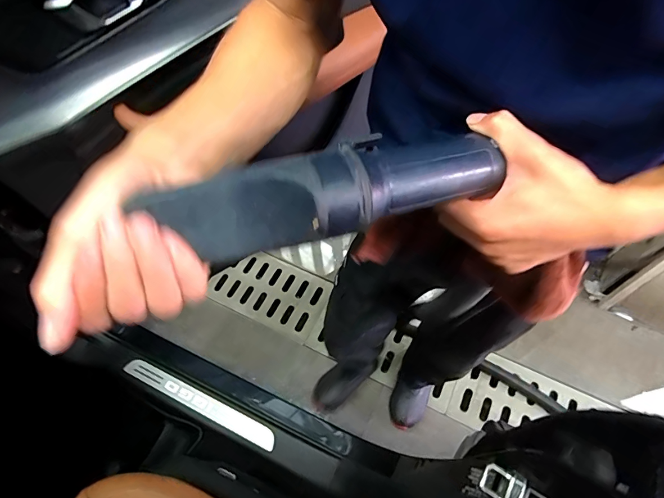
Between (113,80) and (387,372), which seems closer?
(113,80)

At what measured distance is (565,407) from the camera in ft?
4.107

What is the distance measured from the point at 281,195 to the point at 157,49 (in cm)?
50.2

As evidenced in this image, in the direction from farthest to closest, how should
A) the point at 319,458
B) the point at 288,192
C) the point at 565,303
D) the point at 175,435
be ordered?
the point at 175,435, the point at 319,458, the point at 565,303, the point at 288,192

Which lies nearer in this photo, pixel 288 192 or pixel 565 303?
pixel 288 192

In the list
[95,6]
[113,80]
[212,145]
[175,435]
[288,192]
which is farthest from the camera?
[175,435]

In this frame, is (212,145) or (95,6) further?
(95,6)

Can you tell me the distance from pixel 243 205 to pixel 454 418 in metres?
1.244

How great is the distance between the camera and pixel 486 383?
1.291 m

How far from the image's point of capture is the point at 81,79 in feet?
1.876

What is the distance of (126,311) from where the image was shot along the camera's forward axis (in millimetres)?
215

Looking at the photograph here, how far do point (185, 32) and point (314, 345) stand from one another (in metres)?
1.057

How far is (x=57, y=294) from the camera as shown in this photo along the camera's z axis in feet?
0.648

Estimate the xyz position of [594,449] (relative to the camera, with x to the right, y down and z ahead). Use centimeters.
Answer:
(28.7, 21.9, 43.1)

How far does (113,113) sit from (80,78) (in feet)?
0.226

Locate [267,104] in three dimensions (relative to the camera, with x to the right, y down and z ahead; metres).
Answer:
(-0.051, -0.115, 0.314)

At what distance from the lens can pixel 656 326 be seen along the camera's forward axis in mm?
1322

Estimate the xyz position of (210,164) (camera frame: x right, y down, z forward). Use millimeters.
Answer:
(-81, -56, 263)

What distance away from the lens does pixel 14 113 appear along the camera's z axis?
1.799 ft

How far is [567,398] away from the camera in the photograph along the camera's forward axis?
4.109 feet

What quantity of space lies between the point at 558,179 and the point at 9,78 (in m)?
0.658

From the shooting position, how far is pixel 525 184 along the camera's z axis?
0.939 feet
